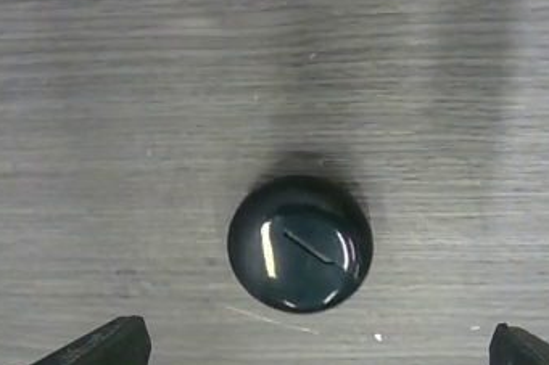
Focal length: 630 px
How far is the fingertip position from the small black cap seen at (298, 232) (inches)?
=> about 2.3 inches
